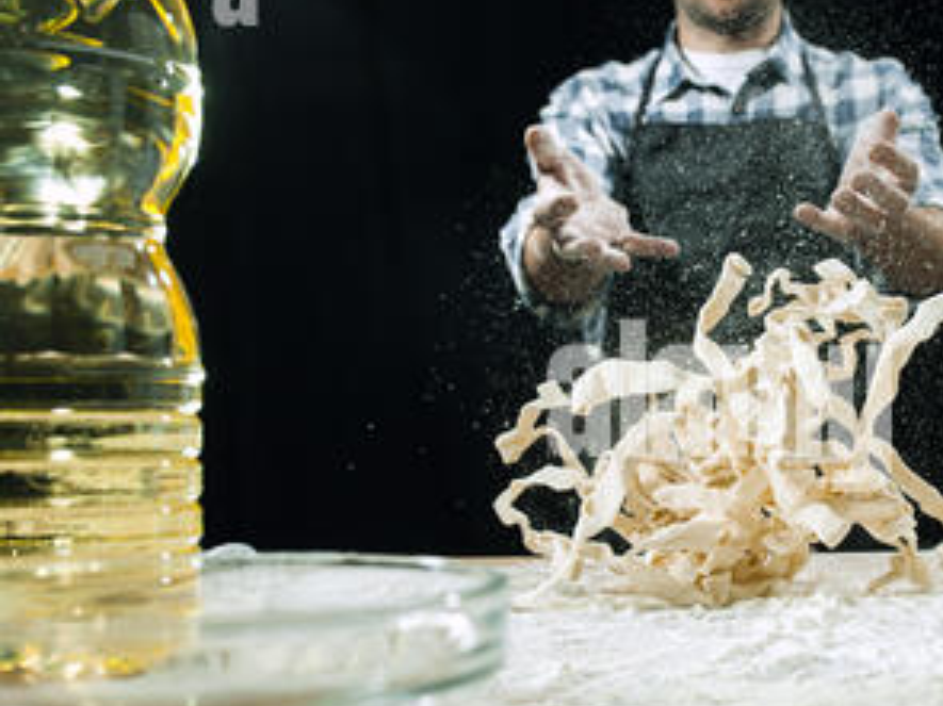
1. The plaid shirt width? Use a full sentence.
Side to side, the width of the plaid shirt is about 1.6 feet.
